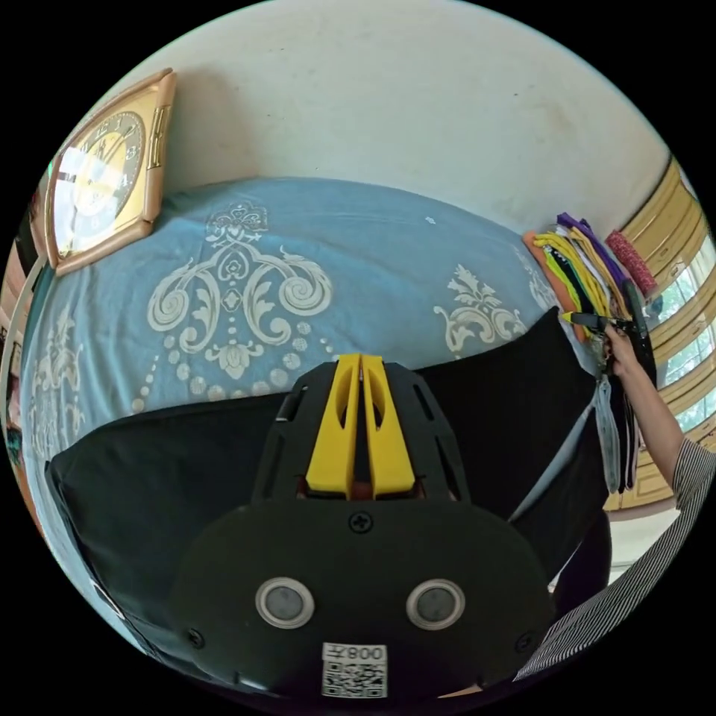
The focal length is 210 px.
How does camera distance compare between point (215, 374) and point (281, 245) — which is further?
point (281, 245)

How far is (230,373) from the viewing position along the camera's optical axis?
0.664 feet

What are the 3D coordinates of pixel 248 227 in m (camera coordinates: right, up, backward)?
(-0.188, 0.229, -0.278)

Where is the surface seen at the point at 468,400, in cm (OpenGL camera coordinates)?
(14.7, -4.9, -26.3)

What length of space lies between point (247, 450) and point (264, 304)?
17.0 cm

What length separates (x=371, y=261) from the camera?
0.309 metres

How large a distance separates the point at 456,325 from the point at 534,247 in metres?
0.688

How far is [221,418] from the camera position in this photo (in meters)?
0.180

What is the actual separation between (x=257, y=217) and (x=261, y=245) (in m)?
0.086

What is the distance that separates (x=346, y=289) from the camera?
278mm

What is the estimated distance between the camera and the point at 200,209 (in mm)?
269

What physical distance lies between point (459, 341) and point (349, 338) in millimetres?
173

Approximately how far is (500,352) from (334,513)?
37.2cm

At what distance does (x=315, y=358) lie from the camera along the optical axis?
0.767ft

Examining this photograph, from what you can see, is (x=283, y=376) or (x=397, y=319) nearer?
(x=283, y=376)

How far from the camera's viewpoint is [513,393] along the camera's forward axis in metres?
0.292

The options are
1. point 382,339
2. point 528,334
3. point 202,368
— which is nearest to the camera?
point 202,368

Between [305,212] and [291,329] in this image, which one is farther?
[305,212]

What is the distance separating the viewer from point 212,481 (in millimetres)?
153

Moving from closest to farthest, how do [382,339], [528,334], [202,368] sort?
1. [202,368]
2. [382,339]
3. [528,334]

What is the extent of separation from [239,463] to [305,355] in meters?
0.135

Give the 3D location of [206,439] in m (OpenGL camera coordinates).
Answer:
(-0.153, -0.075, -0.167)

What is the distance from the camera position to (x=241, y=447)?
0.176m
